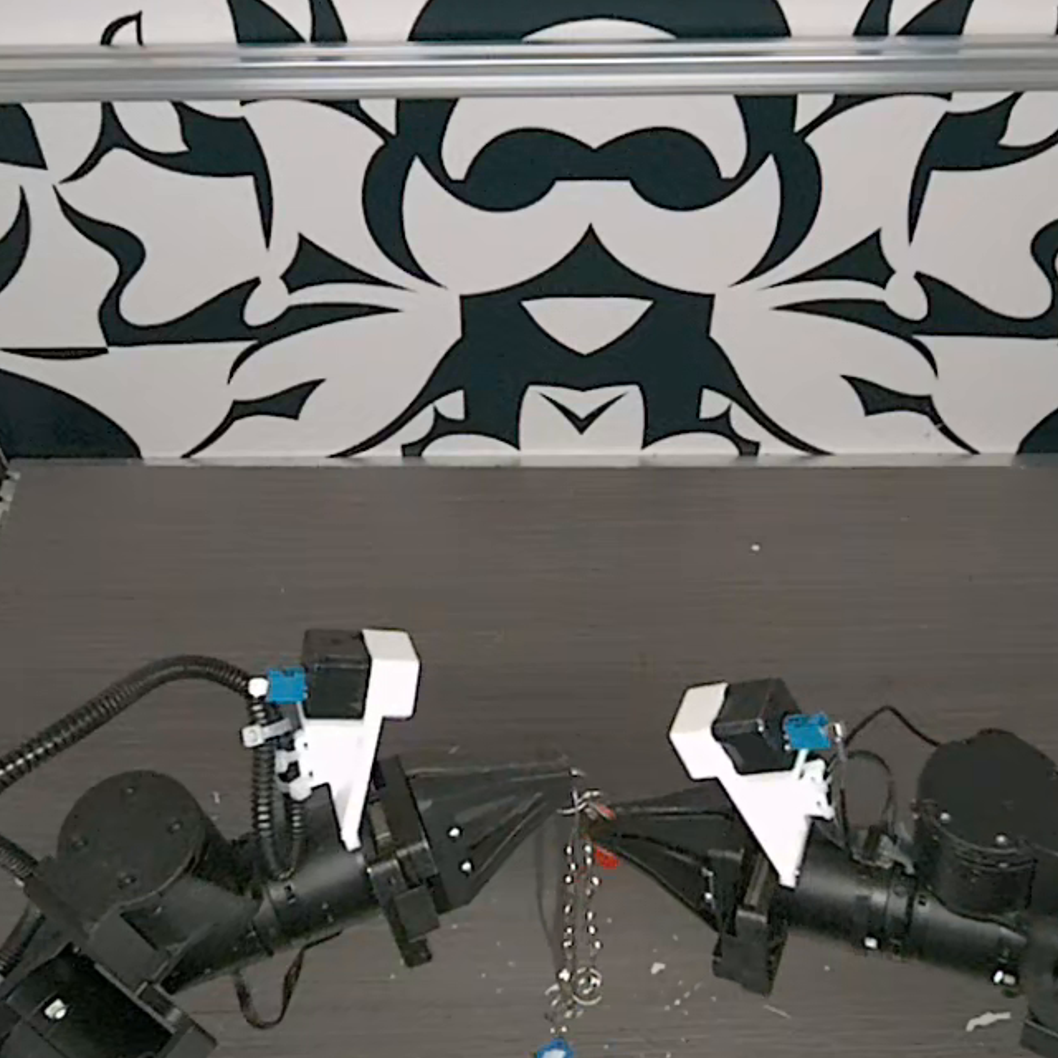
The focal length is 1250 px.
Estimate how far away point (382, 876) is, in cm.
52.8
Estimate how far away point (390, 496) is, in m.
1.248
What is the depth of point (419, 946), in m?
0.548
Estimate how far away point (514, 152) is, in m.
1.026
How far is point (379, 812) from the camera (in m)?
0.550
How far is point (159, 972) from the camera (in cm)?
51.0
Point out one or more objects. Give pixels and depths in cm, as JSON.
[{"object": "black corrugated cable hose", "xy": [33, 748], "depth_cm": 42.8}]
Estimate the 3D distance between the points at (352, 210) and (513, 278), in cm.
15.3
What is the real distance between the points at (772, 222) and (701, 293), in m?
0.099
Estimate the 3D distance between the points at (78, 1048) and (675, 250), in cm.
82.4
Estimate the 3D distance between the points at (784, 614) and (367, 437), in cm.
44.6
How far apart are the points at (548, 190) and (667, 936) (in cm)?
61.3
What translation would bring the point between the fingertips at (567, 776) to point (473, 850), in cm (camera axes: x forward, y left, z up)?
-0.1, 4.5, -3.5
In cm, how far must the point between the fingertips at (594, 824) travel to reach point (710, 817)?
6.9
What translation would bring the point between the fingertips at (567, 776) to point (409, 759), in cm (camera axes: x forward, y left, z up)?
-1.5, 7.4, 1.0
